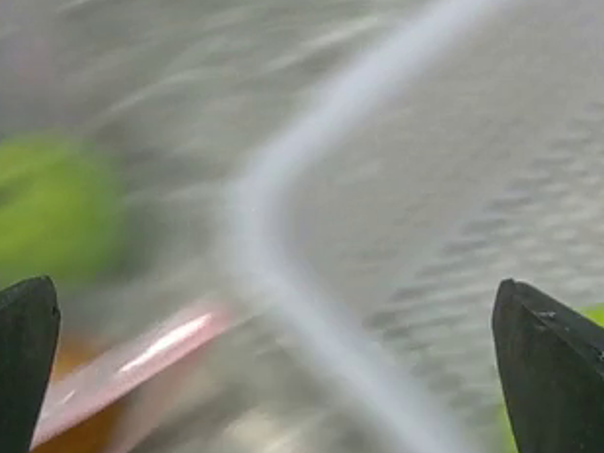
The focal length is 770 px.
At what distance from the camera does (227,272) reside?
0.348 m

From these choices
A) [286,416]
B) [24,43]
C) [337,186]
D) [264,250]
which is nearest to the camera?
[264,250]

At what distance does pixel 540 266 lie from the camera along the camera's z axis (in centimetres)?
34.5

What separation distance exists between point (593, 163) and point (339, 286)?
147 millimetres

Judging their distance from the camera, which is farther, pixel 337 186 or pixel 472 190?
pixel 472 190

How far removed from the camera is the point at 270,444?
31.5 cm

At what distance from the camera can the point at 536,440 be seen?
12.1 cm

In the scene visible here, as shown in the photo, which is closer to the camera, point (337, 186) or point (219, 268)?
point (337, 186)

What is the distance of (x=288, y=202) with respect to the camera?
0.248 meters

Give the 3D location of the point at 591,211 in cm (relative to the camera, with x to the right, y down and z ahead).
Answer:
(13.4, -0.7, 35.7)

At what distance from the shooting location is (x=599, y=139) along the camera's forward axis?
1.225 feet

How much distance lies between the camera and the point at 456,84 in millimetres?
286

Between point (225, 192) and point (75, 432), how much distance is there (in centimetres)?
13.0

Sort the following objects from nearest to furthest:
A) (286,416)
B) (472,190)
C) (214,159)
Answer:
(286,416) → (472,190) → (214,159)

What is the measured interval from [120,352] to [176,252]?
0.191 feet

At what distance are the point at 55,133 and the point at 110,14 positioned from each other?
3.14 inches

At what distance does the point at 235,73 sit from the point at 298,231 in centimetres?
16.4

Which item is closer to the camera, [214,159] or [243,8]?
[214,159]

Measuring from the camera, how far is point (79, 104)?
391mm

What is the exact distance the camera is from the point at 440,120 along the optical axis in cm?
29.1

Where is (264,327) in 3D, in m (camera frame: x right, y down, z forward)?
(-0.016, 0.044, 0.337)

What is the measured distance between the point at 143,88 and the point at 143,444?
179 mm

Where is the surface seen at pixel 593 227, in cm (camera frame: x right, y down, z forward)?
(13.4, 0.0, 35.3)
